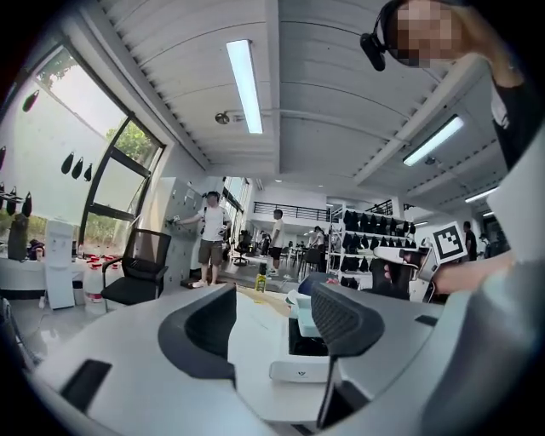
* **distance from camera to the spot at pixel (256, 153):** 265 centimetres
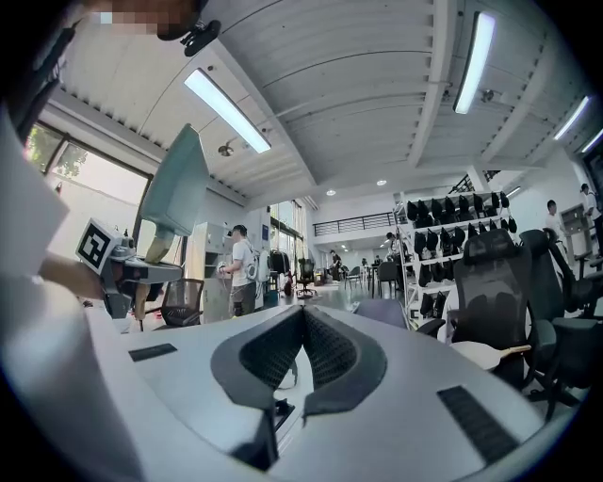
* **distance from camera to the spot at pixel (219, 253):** 219 centimetres
